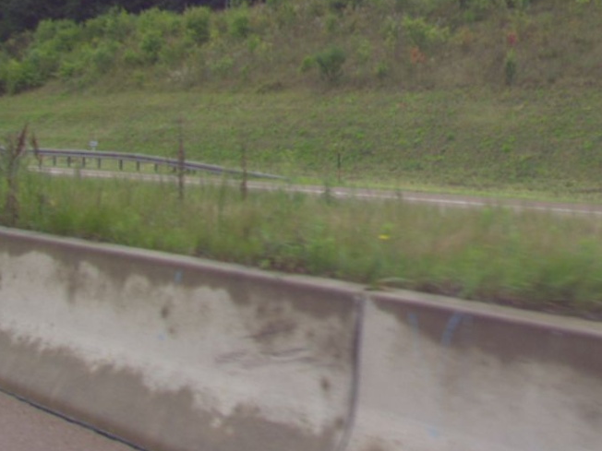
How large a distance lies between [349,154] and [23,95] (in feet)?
143

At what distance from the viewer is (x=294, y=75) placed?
50449mm

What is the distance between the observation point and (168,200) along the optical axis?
721 centimetres

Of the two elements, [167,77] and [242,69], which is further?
[167,77]

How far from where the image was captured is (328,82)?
4717 centimetres

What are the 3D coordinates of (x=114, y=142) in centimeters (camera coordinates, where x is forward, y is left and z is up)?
(5147, 1003, 447)

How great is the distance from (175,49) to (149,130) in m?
14.5

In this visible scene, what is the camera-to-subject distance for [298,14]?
212 feet

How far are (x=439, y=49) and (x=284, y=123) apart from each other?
28.3 feet

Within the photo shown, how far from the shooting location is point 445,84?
40888 millimetres

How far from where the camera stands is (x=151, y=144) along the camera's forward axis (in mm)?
48512

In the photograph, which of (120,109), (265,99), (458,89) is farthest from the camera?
(120,109)

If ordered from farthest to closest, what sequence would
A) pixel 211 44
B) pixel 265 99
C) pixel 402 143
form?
pixel 211 44, pixel 265 99, pixel 402 143

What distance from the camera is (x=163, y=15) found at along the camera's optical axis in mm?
76108

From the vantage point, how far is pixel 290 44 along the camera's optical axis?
191ft

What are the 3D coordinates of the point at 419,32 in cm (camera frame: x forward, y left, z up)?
(4556, -599, 943)

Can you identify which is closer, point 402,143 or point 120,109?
point 402,143

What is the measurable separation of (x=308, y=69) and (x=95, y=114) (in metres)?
16.4

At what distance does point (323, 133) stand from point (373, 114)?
2.35 meters

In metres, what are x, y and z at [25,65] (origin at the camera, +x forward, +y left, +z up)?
(74.71, 21.58, 12.40)

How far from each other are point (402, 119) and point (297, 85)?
38.0 feet

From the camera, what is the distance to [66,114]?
61.7m
